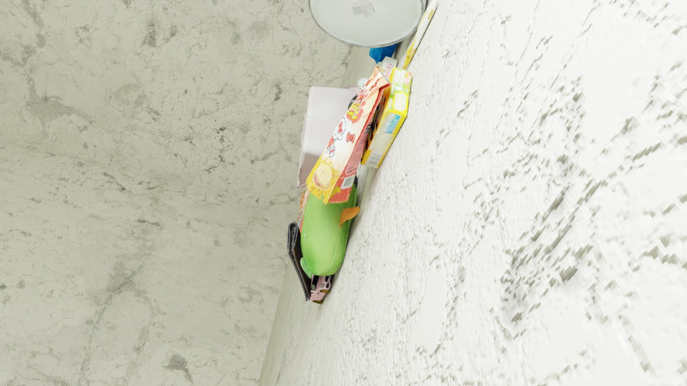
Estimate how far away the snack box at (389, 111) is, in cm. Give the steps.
Endpoints: (405, 69), (374, 168)
Real span ≈ 15.6 cm
Apparent span = √((405 − 374)² + (168 − 69)²) = 104 px
Focal length ≈ 490 px
Distance = focal length × real span / apparent span = 490 × 15.6 / 104 = 73.5 cm
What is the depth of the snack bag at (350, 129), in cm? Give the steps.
Endpoints: (388, 80), (321, 200)
Real span ≈ 20.8 cm
Apparent span = √((388 − 321)² + (200 − 80)²) = 137 px
Distance = focal length × real span / apparent span = 490 × 20.8 / 137 = 74.4 cm
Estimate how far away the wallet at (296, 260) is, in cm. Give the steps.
Endpoints: (289, 224), (307, 300)
Real span ≈ 14.8 cm
Apparent span = √((307 − 289)² + (300 − 224)²) = 78 px
Distance = focal length × real span / apparent span = 490 × 14.8 / 78 = 93.0 cm
